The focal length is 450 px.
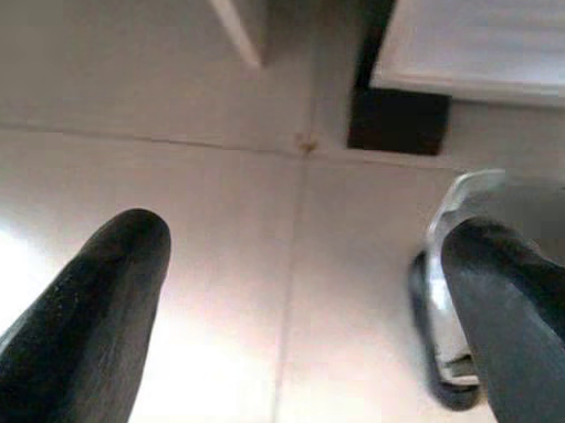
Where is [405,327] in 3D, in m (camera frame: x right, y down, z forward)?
(0.151, 0.143, 0.554)

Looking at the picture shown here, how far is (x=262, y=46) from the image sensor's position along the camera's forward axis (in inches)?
23.56

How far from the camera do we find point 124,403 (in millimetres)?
79

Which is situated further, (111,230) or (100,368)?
(111,230)

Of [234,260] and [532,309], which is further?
[234,260]

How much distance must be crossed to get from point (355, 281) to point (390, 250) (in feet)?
0.20

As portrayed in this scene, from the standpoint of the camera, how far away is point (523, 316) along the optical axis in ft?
0.23

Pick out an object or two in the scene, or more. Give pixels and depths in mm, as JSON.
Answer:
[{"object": "pale tiled floor", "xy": [252, 232], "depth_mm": 601}]

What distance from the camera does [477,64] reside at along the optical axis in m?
0.50

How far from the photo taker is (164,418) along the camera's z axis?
580mm

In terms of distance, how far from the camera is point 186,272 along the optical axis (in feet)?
1.95

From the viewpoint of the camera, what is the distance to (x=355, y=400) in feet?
1.81

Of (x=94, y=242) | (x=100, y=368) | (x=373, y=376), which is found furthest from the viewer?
(x=373, y=376)

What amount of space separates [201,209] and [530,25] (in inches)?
17.19

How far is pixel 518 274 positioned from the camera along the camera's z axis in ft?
0.25

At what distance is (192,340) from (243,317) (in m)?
0.07

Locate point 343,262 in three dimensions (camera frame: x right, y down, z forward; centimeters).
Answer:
(7.9, 6.6, 58.3)

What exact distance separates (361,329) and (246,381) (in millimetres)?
161
